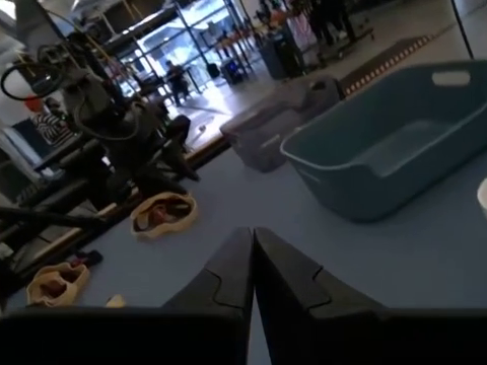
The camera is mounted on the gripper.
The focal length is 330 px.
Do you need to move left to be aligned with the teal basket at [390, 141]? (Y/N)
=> N
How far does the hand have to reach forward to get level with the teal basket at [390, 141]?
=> about 0.330 m
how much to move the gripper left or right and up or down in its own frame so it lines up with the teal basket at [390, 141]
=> right 0.207 m and down 0.043 m
